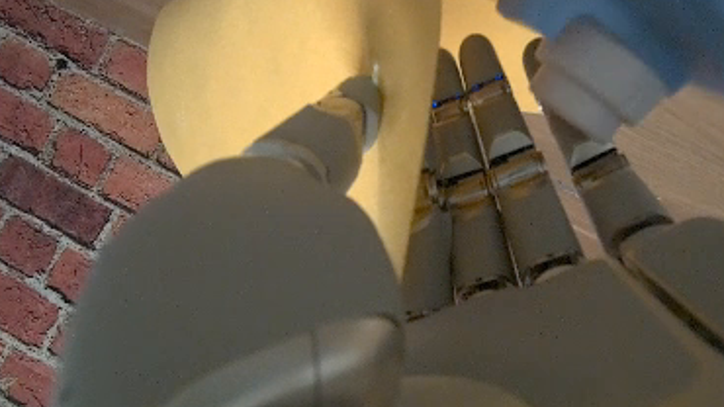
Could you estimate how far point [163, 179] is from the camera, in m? Judging by eye, point [163, 179] is 0.667 meters from the camera.
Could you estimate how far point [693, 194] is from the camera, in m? Judging by eye, point [693, 194] is 0.253 meters from the camera.
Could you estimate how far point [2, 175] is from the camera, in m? Judging by eye, point [2, 175] is 0.690 meters from the camera.
